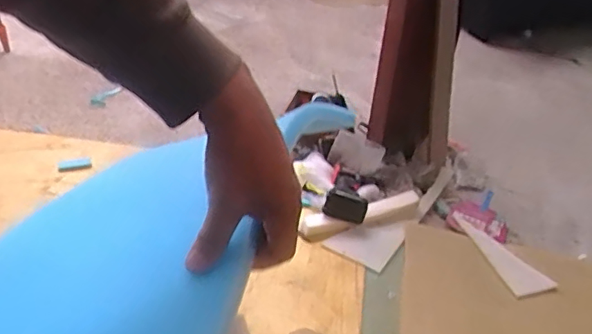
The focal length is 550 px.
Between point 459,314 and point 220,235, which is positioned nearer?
point 220,235

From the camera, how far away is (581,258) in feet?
4.637

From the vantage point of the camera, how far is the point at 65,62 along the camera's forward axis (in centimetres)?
215.0

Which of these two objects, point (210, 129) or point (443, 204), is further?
point (443, 204)

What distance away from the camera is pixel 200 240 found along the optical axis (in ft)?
1.454

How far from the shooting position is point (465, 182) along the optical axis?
1.618m

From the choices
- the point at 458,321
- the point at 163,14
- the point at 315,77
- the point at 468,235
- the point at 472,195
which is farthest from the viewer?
the point at 315,77

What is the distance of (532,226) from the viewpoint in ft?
4.917

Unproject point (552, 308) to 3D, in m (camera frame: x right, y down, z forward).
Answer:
(0.579, 0.320, 1.254)

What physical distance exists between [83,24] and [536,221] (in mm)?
1392

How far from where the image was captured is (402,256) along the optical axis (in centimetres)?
138.0

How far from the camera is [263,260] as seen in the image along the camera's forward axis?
46.5 centimetres

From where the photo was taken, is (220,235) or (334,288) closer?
(220,235)

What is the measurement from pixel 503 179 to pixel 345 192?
460 mm

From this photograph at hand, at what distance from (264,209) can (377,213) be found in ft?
3.543

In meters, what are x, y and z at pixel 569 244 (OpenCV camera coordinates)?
(0.711, 0.202, 1.442)

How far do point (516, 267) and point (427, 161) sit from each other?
15.21 inches

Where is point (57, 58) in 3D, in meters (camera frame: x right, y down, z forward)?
(-0.934, -0.424, 2.174)

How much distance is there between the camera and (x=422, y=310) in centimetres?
129.2

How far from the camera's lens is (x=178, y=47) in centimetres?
39.2

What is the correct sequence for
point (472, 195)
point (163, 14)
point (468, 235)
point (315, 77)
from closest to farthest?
1. point (163, 14)
2. point (468, 235)
3. point (472, 195)
4. point (315, 77)

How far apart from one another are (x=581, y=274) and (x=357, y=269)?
0.537 meters

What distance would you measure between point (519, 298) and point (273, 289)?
571 millimetres
